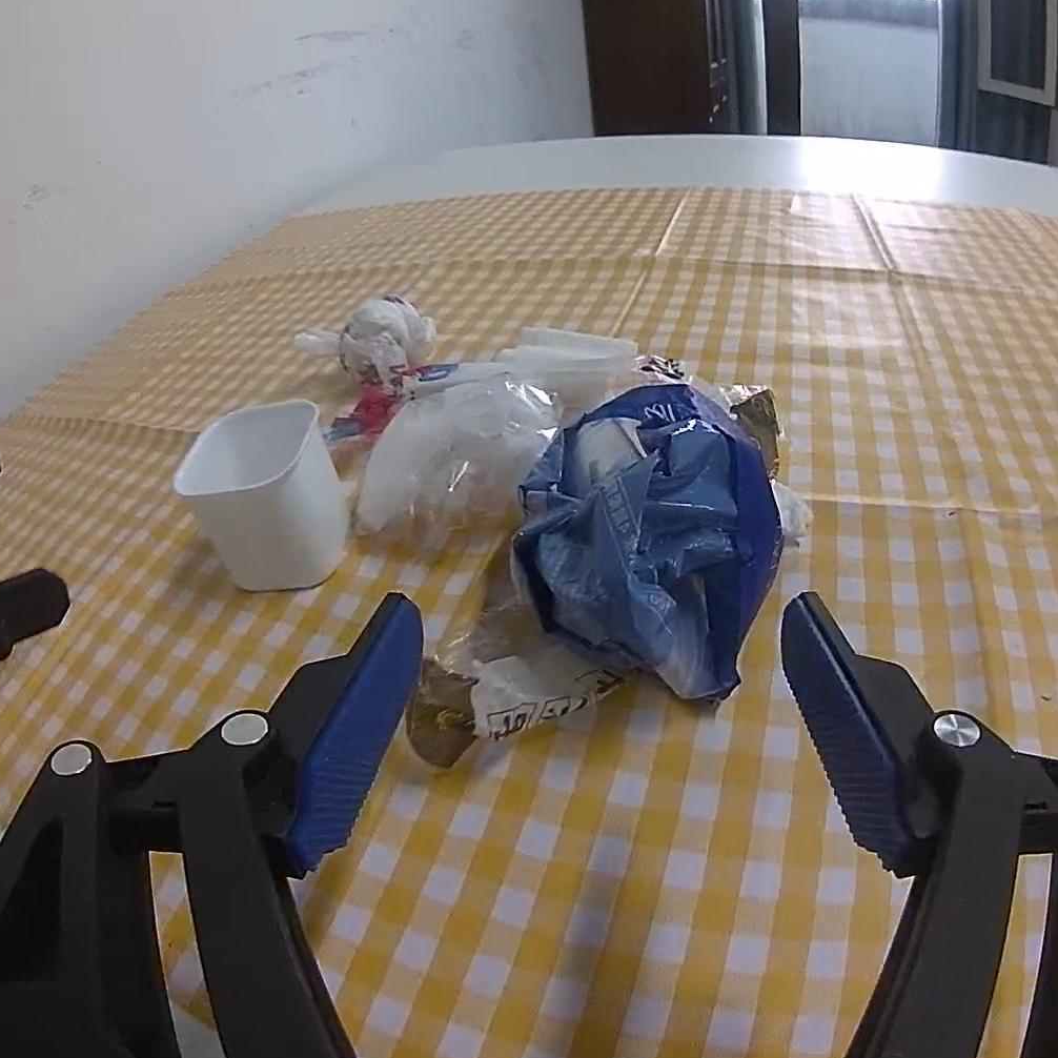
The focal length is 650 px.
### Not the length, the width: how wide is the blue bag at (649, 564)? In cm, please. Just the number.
8.9

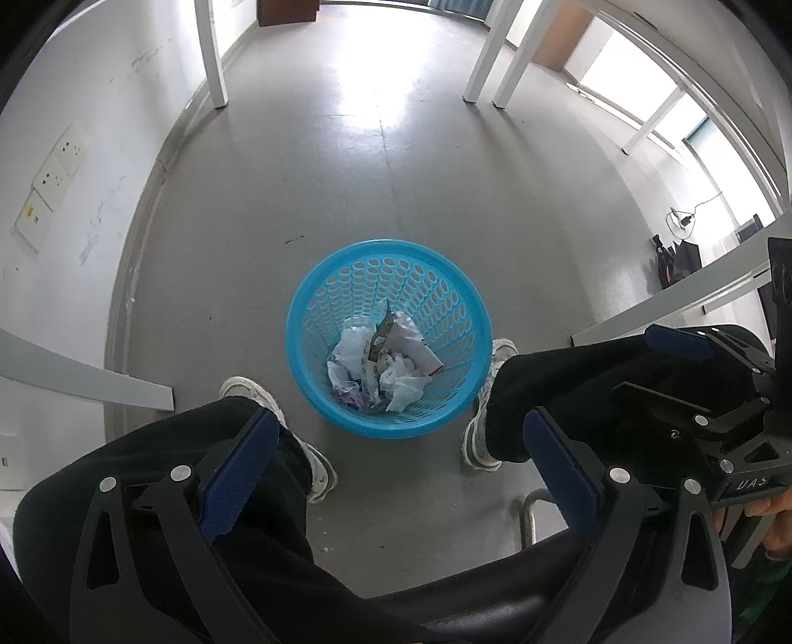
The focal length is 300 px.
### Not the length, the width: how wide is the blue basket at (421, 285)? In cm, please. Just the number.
25.9

